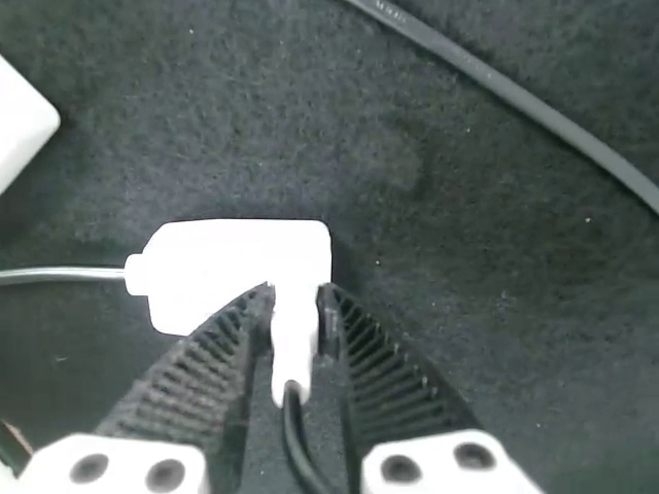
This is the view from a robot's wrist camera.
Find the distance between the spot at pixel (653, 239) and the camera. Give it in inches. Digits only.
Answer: 5
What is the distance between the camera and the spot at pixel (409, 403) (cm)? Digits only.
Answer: 9
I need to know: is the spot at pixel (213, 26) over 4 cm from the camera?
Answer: yes
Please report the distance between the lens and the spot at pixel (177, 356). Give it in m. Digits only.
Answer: 0.10
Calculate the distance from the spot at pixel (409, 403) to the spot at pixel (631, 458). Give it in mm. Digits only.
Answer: 122
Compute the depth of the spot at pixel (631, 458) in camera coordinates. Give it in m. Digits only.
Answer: 0.16
